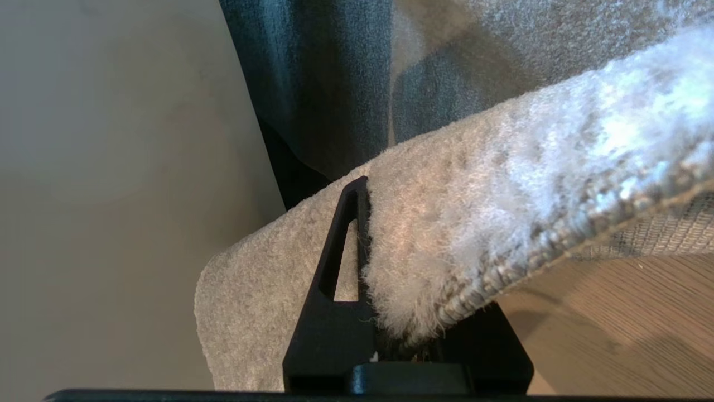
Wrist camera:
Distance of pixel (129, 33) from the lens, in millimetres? Around 172 millimetres
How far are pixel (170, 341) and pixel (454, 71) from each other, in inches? Around 12 inches
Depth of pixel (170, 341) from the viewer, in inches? Around 11 inches
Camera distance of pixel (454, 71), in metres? Around 0.26 metres
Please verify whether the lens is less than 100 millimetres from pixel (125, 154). No
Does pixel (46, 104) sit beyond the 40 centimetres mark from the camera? No
